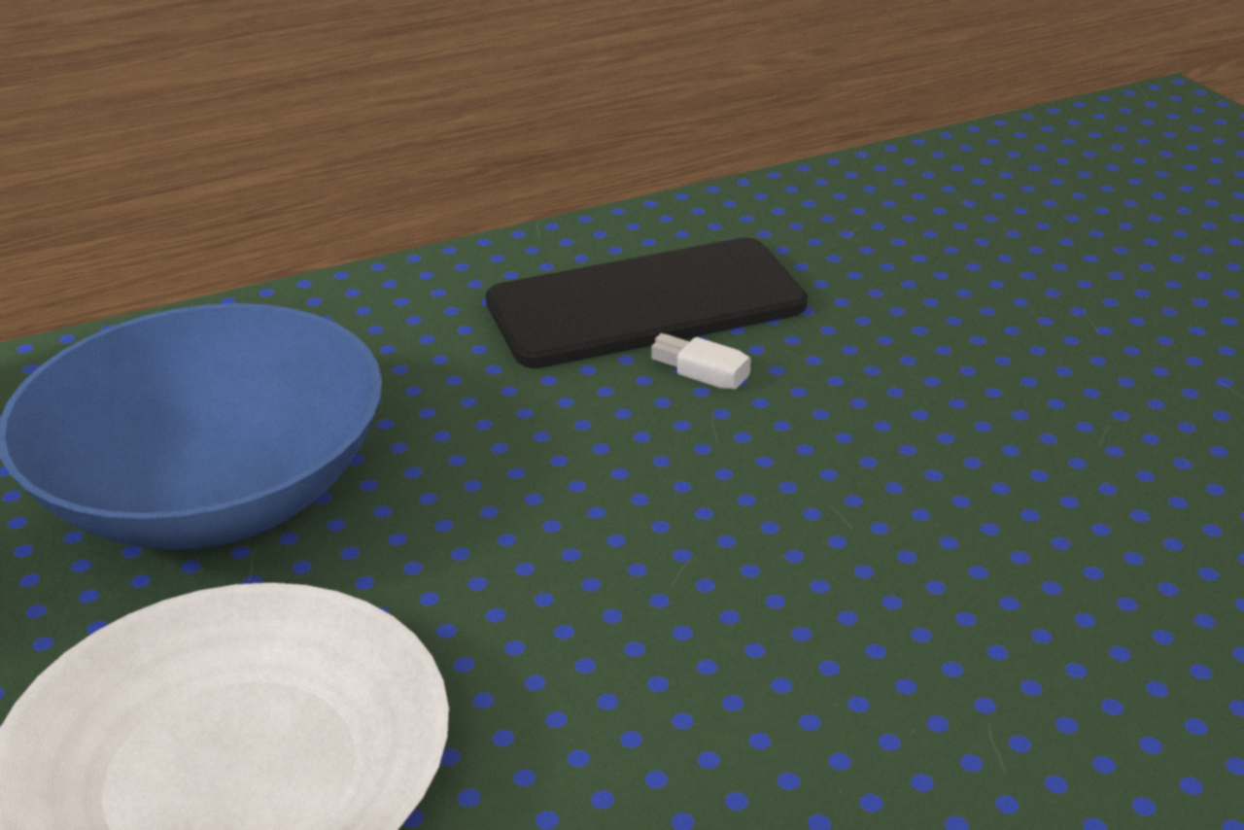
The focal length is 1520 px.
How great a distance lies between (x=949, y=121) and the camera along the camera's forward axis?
8.090 feet

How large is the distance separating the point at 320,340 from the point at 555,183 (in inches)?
67.39

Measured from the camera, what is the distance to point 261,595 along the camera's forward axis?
1.729 ft

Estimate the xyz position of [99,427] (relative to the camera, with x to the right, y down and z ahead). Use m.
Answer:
(-0.213, 0.005, 0.617)

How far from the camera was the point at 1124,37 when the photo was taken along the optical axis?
2748 millimetres

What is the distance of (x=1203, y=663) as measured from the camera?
519 millimetres

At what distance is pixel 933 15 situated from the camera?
2.85 metres

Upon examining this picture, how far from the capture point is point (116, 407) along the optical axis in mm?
625

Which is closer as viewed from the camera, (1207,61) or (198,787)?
(198,787)

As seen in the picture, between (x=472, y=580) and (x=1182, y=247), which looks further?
(x=1182, y=247)

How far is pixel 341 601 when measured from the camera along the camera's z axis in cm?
52.2

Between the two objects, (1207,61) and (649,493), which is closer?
(649,493)

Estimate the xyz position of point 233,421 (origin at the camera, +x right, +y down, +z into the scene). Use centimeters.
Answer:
(-16.3, 0.3, 63.8)

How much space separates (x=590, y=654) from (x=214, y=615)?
131 millimetres

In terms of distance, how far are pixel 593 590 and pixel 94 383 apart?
22.9 centimetres

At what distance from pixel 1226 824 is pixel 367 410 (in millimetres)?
328

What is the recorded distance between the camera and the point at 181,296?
2.05 metres

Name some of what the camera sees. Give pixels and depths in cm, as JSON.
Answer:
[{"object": "bowl", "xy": [192, 424], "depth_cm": 63.5}, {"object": "phone", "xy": [642, 301], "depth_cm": 70.6}]
